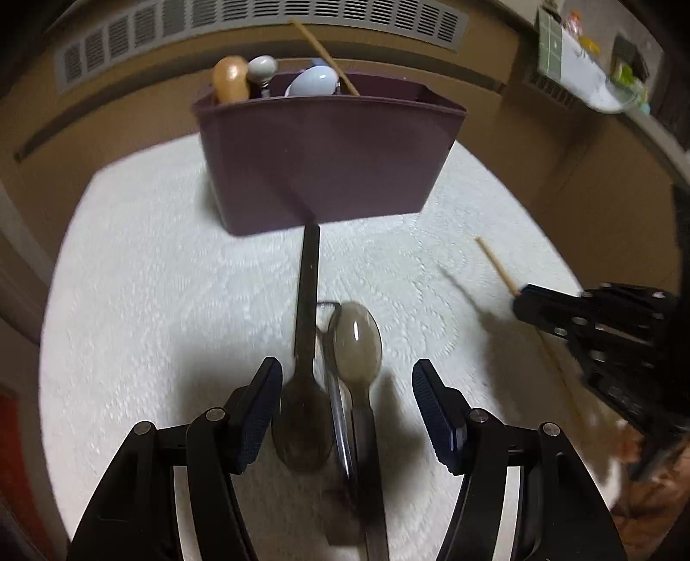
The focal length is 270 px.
I need to know if the purple utensil bin at (328, 160) is closer than 0.3 metres to the camera. -> Yes
Please tell me the depth of point (123, 239) as seen from the camera. -> It's 0.170 metres away.
Need to know if point (212, 150) is further from the camera than point (537, 236). -> No
Which is farther away in this picture, point (161, 251) or point (264, 135)? -> Point (161, 251) is further.
What is the depth value of point (331, 389)? -> 0.136 metres, roughly.
